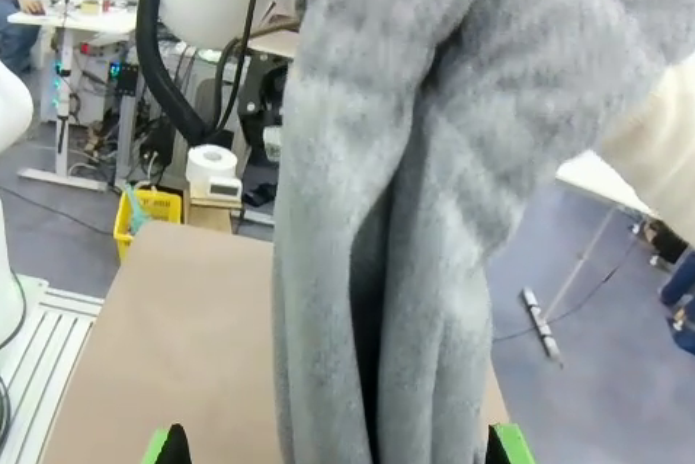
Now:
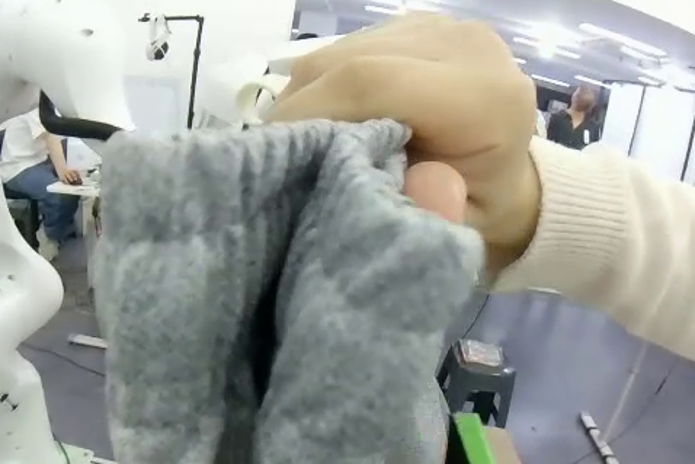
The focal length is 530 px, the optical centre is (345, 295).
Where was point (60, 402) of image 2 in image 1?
[8, 237]
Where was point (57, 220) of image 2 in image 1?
[15, 52]
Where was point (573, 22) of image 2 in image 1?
out of view
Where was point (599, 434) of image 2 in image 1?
[540, 312]
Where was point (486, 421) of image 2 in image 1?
hidden
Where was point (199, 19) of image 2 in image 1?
out of view
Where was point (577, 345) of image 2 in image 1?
[529, 224]
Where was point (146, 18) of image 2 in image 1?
out of view
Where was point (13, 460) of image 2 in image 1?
out of view
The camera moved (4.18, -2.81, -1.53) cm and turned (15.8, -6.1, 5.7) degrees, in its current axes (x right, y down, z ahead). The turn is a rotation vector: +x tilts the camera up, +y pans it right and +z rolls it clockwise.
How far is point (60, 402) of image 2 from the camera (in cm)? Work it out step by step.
In image 1: (8, 237)
Lens distortion: too large to triangulate
Estimated depth ≈ 203.5 cm
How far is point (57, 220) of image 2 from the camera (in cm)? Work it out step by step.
In image 1: (15, 52)
Lens distortion: too large to triangulate
Estimated depth ≈ 260.7 cm
